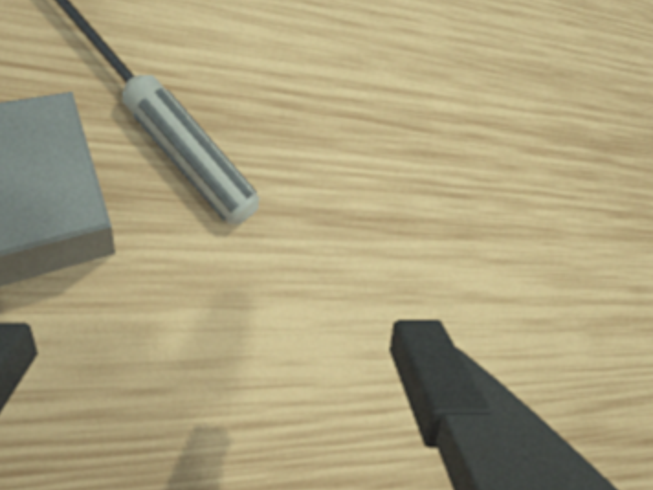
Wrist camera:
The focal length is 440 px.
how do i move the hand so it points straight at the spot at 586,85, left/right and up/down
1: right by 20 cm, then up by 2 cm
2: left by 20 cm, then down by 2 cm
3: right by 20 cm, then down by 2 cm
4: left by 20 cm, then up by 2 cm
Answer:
1
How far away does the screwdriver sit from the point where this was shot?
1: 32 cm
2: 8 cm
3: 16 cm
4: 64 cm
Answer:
3
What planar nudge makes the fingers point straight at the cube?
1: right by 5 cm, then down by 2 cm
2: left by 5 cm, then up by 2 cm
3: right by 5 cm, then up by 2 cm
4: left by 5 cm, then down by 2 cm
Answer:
2
